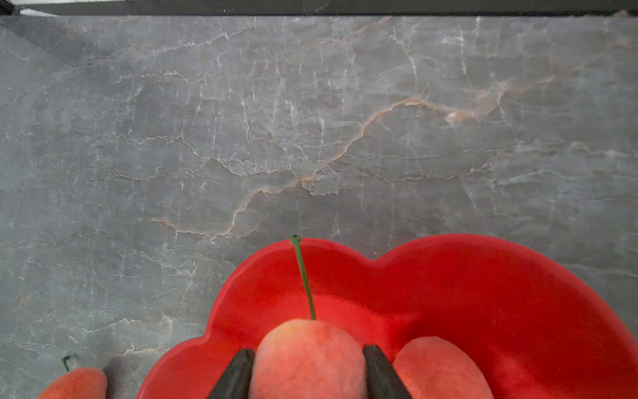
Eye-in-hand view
Input: How far would I have to move to get from the point at (608, 221) to the red flower-shaped fruit bowl near (469, 285) in a straight line? Roughly is fine. Write numbers in words.
Output: Eight centimetres.
Input: Does the red flower-shaped fruit bowl near (469, 285) or the pinkish peach near (305, 383) sit farther from the camera?
Output: The red flower-shaped fruit bowl.
Input: Could you check if the point at (433, 108) is closer to the camera than 8.8 centimetres? Reply YES or NO.
Output: NO.
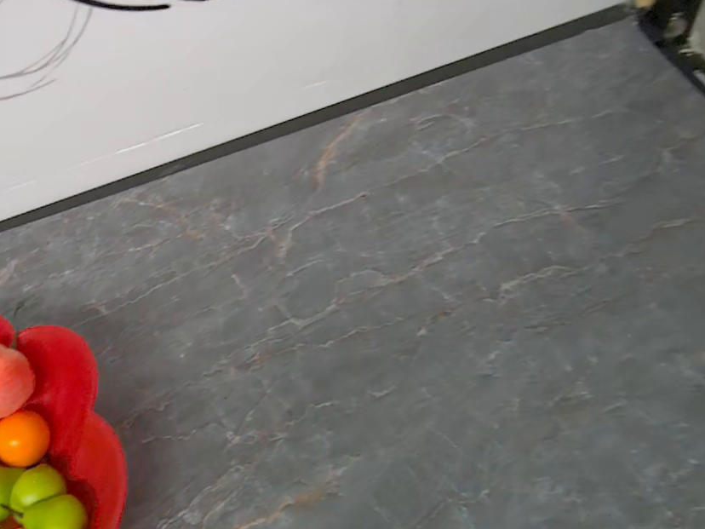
Input: How far would I have to move to get from the bowl near (73, 369) to the point at (684, 436) in a straight line? Roughly is fine. Write numbers in words.
Output: Thirty-one centimetres.
Input: Does the point at (214, 281) or the point at (33, 447) sit farther from the camera?
Output: The point at (214, 281).
Input: Could you check if the bowl near (73, 369) is closer to the camera than 10 centimetres? Reply YES or NO.
Output: NO.
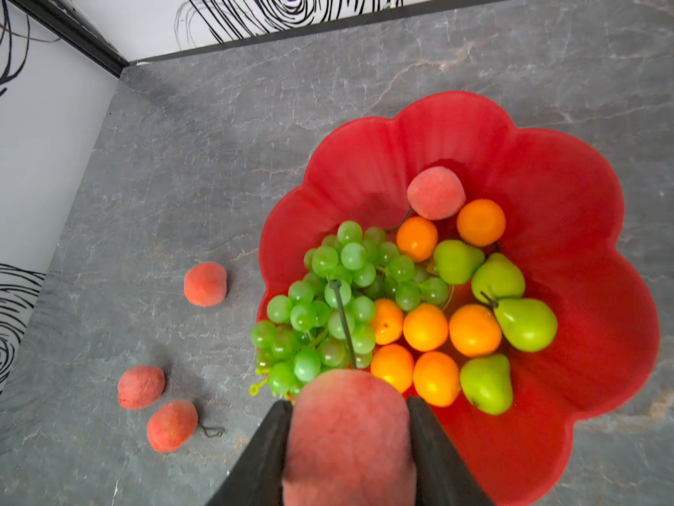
Input: How far would I have to move to get from the table near (171, 175) to the fruit bowl near (565, 175) in a straight line? Roughly is fine. Write numbers in words.
Output: Forty-five centimetres.
Input: Does the fruit bowl near (565, 175) or the held peach near (348, 442) sit farther from the camera?
Output: The fruit bowl.
Input: Could you check if the table near (171, 175) is closer to the camera than 20 centimetres? Reply YES or NO.
Output: NO.
